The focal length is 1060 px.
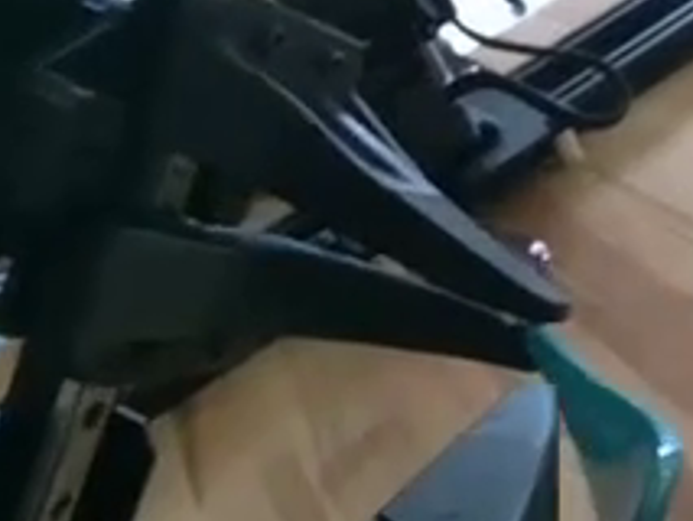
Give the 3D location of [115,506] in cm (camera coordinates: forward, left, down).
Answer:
(23.5, 4.7, 5.1)

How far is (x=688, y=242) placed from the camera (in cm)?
41.0

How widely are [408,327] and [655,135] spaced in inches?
13.89

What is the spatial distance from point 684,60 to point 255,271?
41.9cm

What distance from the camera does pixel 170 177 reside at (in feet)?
0.608

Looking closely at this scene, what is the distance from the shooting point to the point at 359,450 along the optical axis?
41.9cm

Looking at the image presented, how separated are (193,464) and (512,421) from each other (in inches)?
15.45

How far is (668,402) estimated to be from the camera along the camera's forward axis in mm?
349

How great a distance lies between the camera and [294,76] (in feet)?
0.625

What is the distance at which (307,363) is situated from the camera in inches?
19.29

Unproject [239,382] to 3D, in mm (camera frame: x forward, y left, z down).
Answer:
(508, 46, 56)

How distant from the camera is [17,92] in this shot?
0.179m

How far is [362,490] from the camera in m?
0.398

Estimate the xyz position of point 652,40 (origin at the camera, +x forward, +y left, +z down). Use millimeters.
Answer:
(533, -160, -115)

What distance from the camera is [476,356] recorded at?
17.6cm
